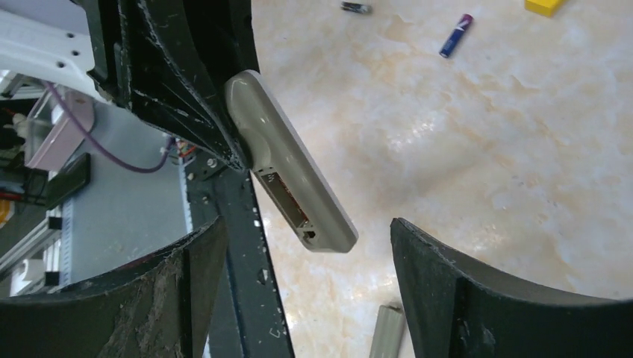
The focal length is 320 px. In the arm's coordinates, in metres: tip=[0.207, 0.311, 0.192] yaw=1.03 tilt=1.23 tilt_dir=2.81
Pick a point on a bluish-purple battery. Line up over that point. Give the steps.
Bluish-purple battery: at (455, 35)
Going straight down, the gripper lands at: (411, 253)
Offset right in the picture ≈ 0.066 m
Offset up in the picture ≈ 0.205 m
Picture right, in the arm's axes = (cos(yaw), sin(yaw)) = (cos(1.03), sin(1.03)) = (0.515, 0.857)
Picture up, in the arm's axes = (-sin(yaw), cos(yaw)) = (-0.857, 0.515)
Move = offset right · picture right + offset up · picture up = 0.066 · (0.515, 0.857) + 0.205 · (-0.857, 0.515) = (-0.142, 0.162) m
Target = tip + move = (0.207, 0.311) + (-0.142, 0.162) = (0.065, 0.473) m
Length of the move = √((-0.142)² + 0.162²) = 0.215 m
Already lined up (within 0.02 m)? 0.215 ≥ 0.02, so no
